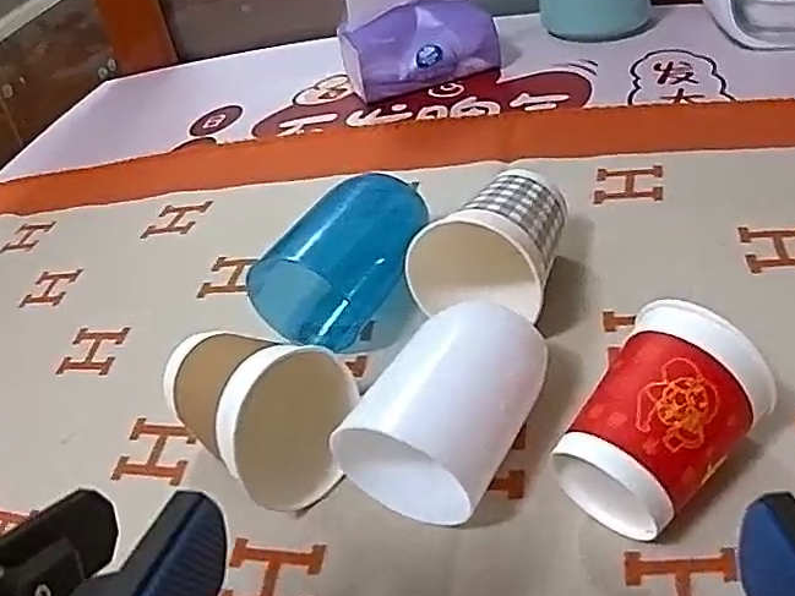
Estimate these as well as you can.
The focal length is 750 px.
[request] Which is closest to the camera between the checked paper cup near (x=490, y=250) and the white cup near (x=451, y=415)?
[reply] white cup
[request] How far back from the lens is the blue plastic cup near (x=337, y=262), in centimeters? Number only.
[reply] 37.8
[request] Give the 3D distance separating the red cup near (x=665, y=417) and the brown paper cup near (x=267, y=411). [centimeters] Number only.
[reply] 16.0
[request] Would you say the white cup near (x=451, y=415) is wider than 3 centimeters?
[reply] yes
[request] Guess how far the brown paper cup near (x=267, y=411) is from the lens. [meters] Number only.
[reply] 0.300
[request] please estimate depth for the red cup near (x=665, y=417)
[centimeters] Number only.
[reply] 26.5
